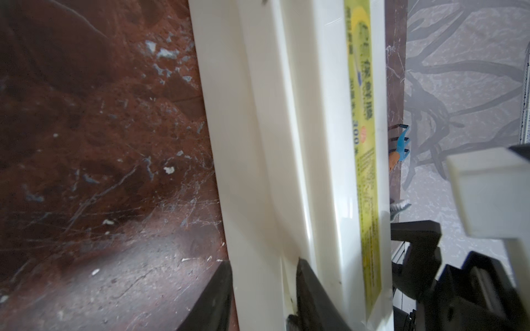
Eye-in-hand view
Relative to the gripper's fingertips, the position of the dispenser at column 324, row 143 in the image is higher.
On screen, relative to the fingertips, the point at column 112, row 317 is lower.
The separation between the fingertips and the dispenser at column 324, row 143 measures 0.066 m.
